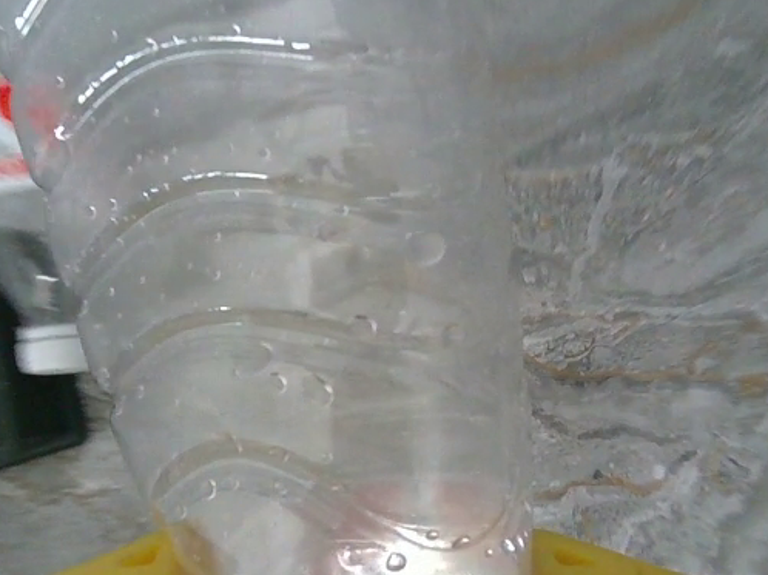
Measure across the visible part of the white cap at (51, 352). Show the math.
Physical size: about 2.1 cm
Opposite edges: (50, 326), (52, 374)
Size in the image = sqrt((52 - 50)^2 + (374 - 326)^2) = 48 px
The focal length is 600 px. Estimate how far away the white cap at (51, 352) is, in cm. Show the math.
Distance from the camera = focal length * physical size / size in the image = 600 * 2.1 / 48 = 26.2 cm
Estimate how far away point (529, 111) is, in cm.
23.8
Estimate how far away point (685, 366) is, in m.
0.22
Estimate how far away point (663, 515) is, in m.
0.22
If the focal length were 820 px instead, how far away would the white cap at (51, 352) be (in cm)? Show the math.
Distance from the camera = focal length * physical size / size in the image = 820 * 2.1 / 48 = 35.9 cm
